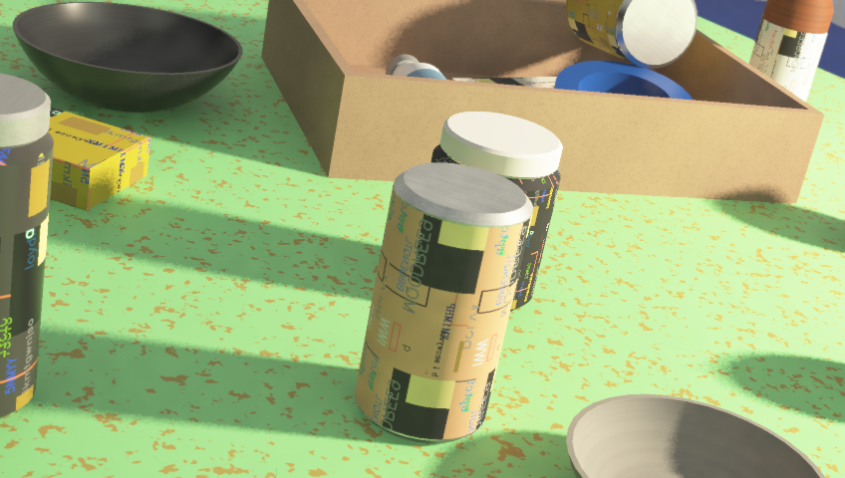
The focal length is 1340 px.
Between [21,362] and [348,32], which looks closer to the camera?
[21,362]

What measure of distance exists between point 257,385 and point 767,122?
0.51 meters

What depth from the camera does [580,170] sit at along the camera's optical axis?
38.72 inches

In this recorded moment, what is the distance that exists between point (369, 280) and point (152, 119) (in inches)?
10.35

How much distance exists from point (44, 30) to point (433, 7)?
0.34 meters

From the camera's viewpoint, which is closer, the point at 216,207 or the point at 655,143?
the point at 216,207

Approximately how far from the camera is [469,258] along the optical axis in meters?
0.60

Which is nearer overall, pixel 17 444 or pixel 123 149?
pixel 17 444

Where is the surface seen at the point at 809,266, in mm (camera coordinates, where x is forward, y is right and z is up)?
(939, 271, -19)

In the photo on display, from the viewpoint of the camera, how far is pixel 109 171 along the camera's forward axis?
0.82m

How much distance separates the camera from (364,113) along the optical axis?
0.91 metres

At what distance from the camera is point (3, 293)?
0.56 m

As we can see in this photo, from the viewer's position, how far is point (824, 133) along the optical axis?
1.24m

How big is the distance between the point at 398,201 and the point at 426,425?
0.11 m

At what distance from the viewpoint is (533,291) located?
0.80m

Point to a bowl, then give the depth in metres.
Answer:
(127,50), 1.052 metres

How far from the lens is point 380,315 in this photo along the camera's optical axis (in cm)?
63.0

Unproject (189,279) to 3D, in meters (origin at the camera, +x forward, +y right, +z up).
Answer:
(0.754, -0.131, -0.023)

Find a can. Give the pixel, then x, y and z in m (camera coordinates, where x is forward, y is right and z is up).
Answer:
(441, 301), at (0.609, 0.009, -0.028)
